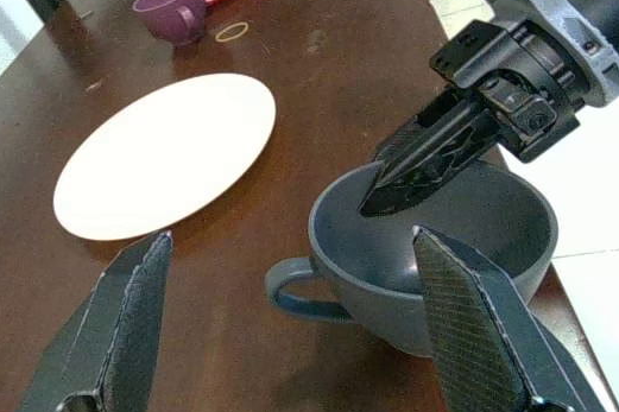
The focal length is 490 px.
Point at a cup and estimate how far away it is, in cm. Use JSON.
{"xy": [172, 8], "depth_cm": 57.0}
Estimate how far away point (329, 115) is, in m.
0.39
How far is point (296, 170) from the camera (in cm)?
35.8
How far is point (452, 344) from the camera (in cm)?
8.9
